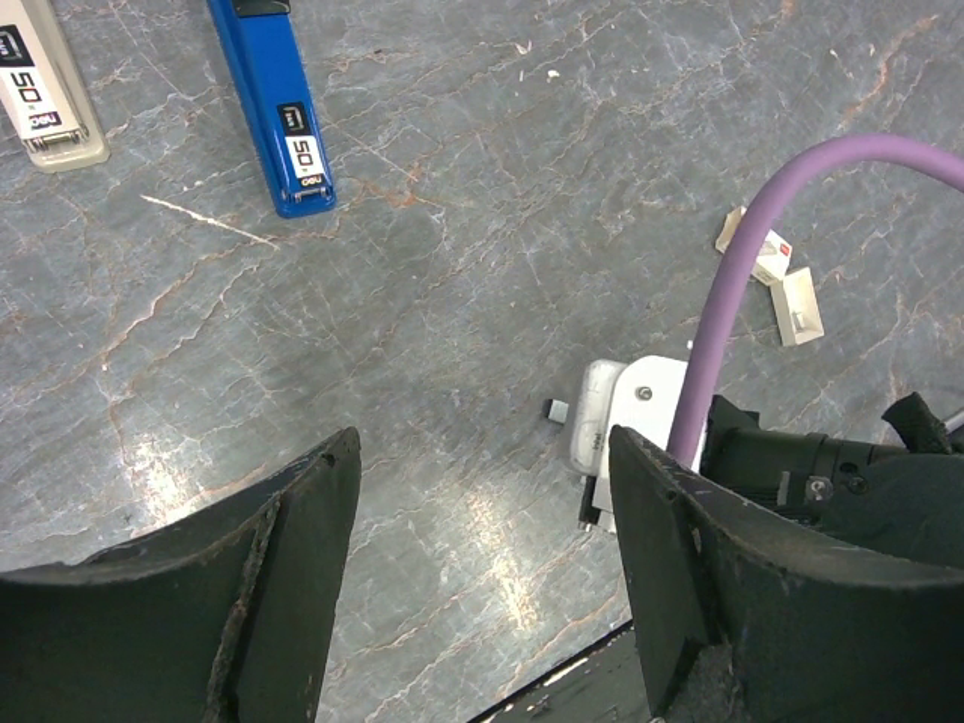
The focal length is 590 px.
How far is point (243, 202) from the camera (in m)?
0.312
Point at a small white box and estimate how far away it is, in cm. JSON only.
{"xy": [794, 297], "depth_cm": 43.1}
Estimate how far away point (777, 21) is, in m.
0.459
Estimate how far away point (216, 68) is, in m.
0.310
